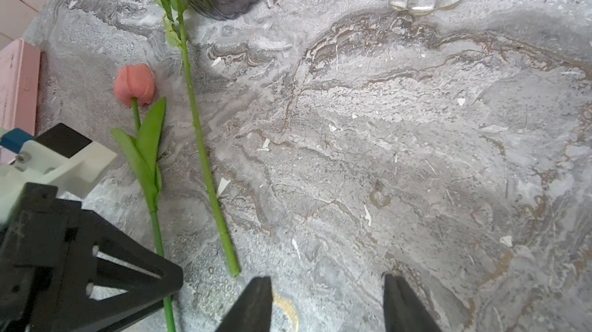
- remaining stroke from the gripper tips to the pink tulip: 21.8 centimetres
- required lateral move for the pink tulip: left
